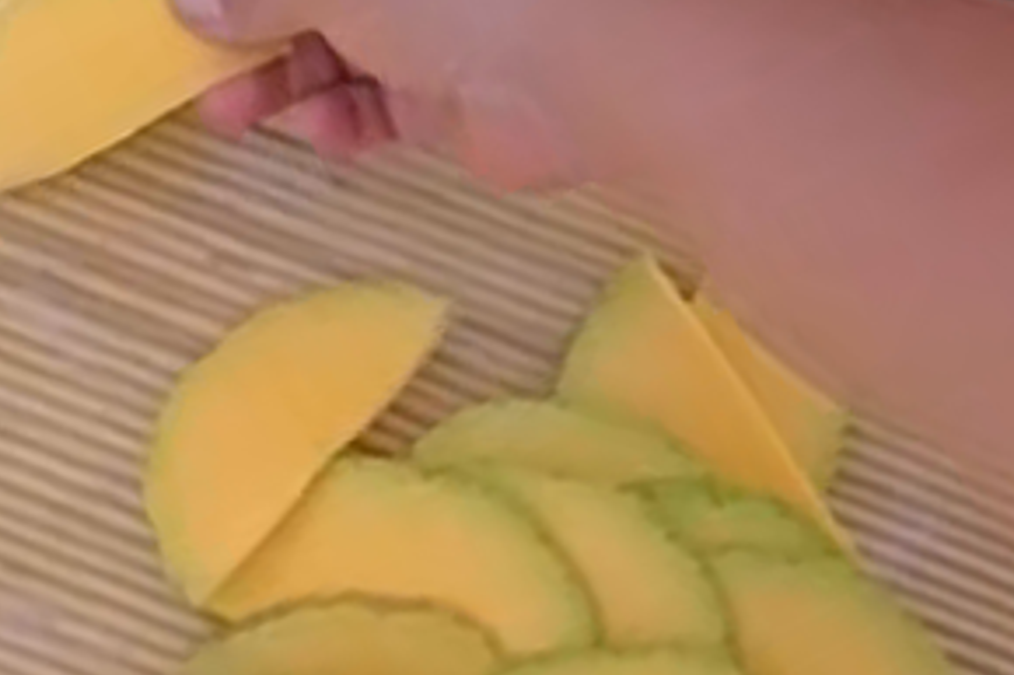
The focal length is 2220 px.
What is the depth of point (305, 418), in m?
0.505
